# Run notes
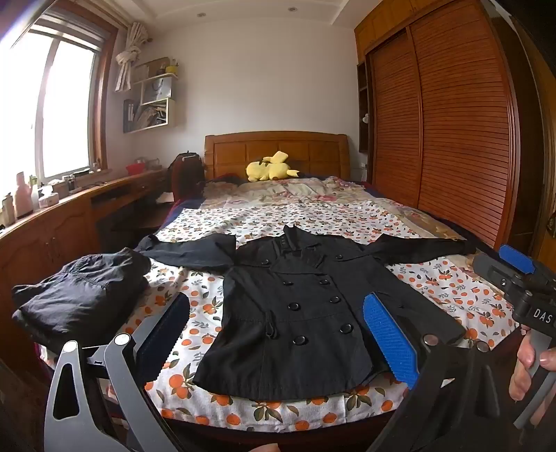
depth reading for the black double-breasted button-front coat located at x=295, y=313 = 0.44 metres
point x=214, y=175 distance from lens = 2.04 metres
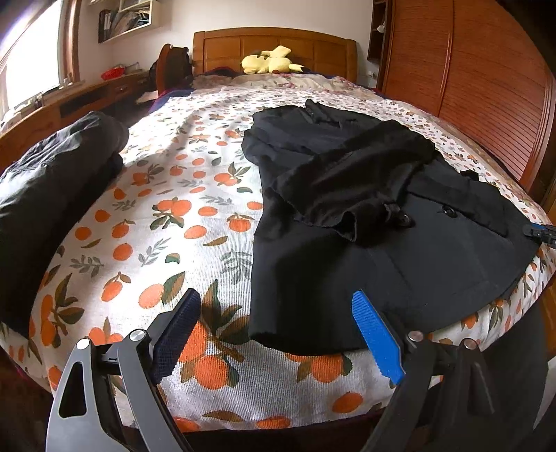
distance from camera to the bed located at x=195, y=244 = 0.17 metres
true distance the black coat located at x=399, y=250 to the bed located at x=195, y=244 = 0.18 metres
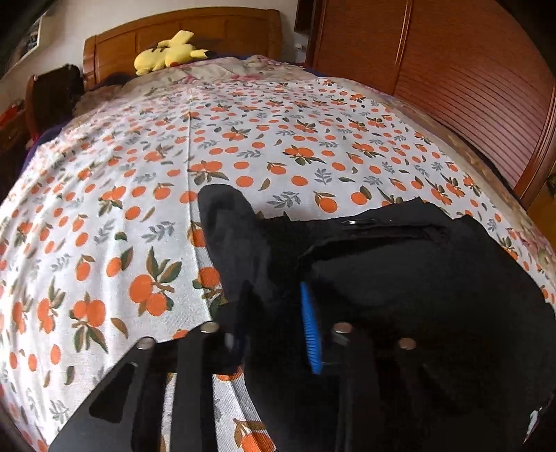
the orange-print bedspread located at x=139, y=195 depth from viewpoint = 0.22 metres
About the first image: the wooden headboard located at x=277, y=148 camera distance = 2.02 metres
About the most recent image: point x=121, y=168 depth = 0.26 metres
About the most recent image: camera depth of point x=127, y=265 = 0.16 metres
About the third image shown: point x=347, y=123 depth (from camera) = 0.43 metres
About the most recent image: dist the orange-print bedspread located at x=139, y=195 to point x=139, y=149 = 0.15 metres
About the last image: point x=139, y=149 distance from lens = 0.30 metres
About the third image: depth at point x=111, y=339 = 0.11 metres
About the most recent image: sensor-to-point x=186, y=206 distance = 0.22 metres
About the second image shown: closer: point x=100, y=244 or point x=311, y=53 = Point x=100, y=244
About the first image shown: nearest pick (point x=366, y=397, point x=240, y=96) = Point x=366, y=397
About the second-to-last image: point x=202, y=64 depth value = 1.33 metres
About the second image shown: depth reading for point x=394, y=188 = 0.25 metres
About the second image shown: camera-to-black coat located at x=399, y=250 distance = 0.17 metres
